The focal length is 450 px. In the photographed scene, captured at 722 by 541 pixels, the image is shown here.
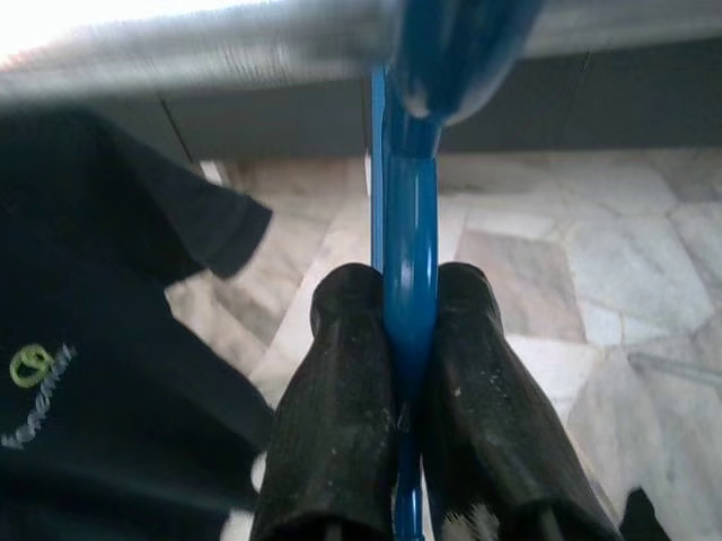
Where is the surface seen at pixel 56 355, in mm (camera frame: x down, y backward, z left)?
(59, -312, 215)

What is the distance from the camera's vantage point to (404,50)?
66mm

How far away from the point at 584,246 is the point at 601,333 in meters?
0.21

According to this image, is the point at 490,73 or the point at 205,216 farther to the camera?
the point at 205,216

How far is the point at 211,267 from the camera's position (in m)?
0.35

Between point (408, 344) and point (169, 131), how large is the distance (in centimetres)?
97.1

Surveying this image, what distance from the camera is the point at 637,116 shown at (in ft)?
2.70

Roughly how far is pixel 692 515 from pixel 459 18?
92.1 cm

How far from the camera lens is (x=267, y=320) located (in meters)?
0.95

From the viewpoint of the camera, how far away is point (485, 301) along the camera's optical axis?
82mm

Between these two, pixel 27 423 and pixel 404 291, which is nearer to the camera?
pixel 404 291

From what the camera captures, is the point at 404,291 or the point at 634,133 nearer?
the point at 404,291

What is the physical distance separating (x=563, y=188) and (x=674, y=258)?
0.28 meters

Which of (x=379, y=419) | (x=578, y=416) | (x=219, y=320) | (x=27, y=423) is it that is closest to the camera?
(x=379, y=419)

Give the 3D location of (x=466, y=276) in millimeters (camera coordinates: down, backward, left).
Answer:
(1, -88, -20)

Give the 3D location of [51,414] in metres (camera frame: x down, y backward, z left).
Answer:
(0.101, -0.315, 0.221)

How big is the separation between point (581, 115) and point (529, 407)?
0.91 meters

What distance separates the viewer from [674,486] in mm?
735

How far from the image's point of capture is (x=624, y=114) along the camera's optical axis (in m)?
0.82

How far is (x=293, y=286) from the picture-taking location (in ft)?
3.23

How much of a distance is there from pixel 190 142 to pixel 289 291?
0.37m

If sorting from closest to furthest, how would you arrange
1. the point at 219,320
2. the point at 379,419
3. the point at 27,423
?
the point at 379,419
the point at 27,423
the point at 219,320

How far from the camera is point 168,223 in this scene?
0.33 m
